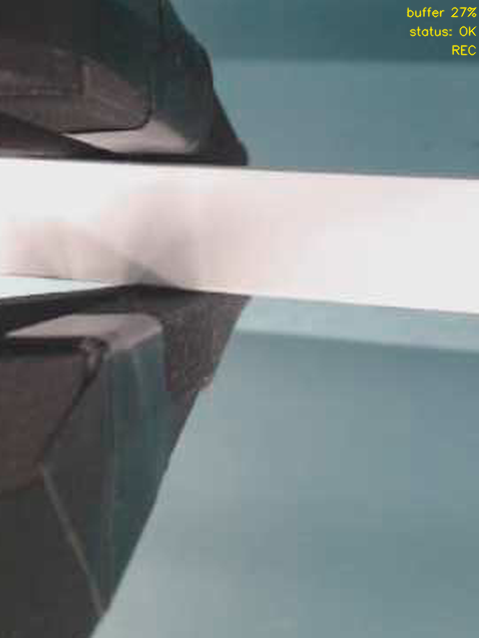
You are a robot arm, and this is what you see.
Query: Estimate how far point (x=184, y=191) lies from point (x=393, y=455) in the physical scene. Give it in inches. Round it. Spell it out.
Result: Seven inches.
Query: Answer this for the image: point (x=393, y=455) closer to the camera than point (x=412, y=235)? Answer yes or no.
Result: No.
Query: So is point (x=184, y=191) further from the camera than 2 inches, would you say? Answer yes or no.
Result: Yes.
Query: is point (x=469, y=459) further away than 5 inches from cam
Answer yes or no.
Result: Yes.
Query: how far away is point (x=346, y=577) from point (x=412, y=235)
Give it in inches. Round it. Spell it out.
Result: Eight inches.
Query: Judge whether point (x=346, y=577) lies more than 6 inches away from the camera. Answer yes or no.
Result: Yes.
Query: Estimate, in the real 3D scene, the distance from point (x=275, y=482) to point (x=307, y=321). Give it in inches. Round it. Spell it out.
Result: Two inches.
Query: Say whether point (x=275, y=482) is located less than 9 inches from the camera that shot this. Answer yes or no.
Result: No.
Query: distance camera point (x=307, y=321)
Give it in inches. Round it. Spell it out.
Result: Twelve inches.
